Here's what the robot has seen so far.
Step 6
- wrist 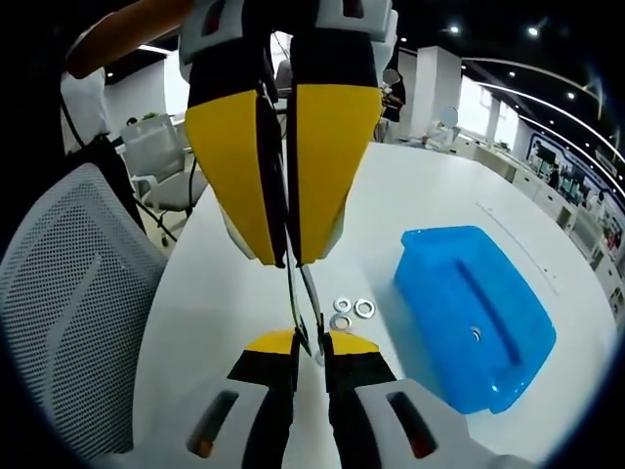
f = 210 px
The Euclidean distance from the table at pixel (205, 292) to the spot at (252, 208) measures 6.3in.
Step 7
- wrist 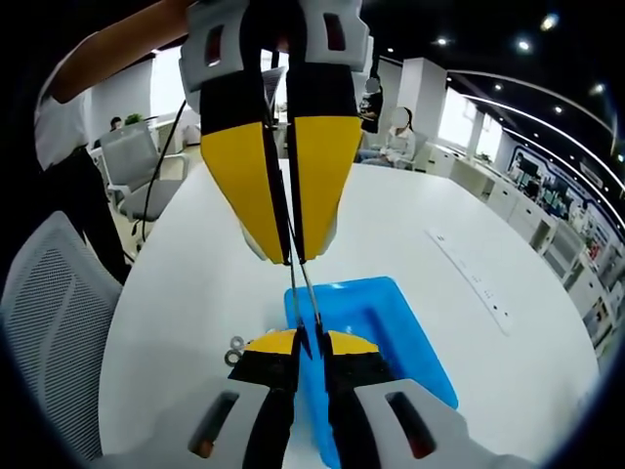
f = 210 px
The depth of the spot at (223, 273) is 10.3in.
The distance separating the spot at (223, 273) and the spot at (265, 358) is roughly 8.5in.
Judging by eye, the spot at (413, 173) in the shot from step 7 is 32.4in from the camera.
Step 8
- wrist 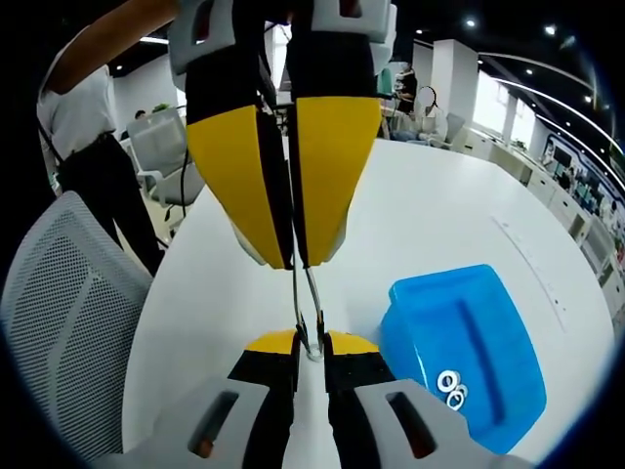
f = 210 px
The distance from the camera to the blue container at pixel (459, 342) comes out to 5.6in.
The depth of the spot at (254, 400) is 1.9in.
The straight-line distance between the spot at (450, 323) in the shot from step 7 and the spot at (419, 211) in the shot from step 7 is 13.5in.
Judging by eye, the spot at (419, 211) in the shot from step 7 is 19.6in from the camera.
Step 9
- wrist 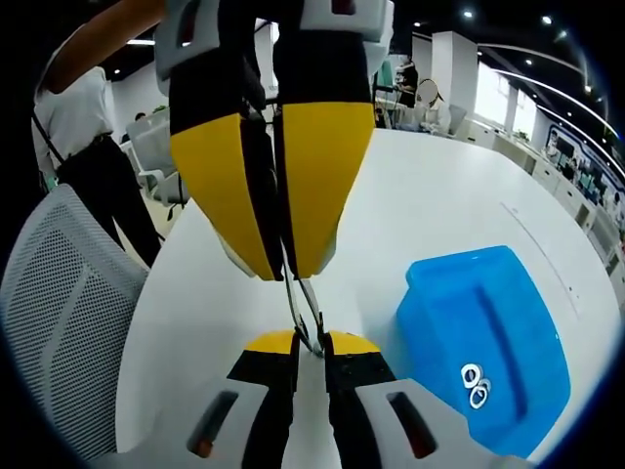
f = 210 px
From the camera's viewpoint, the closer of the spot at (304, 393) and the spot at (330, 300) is the spot at (304, 393).
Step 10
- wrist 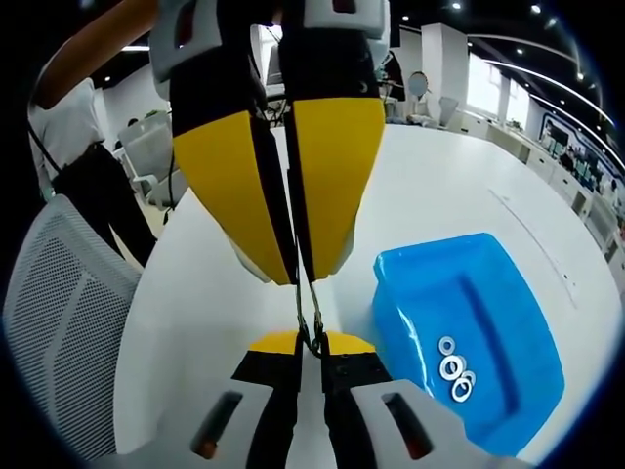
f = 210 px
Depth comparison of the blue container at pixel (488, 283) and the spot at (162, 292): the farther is the spot at (162, 292).
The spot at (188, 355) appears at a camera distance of 4.8in.
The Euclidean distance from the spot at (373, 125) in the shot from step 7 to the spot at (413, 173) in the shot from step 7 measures 62.1in.
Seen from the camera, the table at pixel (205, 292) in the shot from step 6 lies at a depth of 6.8in.
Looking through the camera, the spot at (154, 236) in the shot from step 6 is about 48.0in away.
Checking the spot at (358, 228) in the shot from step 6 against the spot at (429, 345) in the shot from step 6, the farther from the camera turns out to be the spot at (358, 228) in the shot from step 6.
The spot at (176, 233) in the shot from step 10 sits 9.2in from the camera.
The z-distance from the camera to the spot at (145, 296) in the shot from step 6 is 6.6in.
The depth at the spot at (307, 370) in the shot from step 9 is 4.7in.
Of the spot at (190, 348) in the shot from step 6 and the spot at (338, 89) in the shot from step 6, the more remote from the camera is the spot at (190, 348) in the shot from step 6.
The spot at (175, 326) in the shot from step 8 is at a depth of 6.0in.
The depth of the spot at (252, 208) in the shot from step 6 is 2.0in.
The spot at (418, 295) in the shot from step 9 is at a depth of 4.1in.
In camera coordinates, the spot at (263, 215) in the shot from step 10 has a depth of 1.9in.
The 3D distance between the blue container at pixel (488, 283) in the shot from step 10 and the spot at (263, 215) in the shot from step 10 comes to 7.5in.
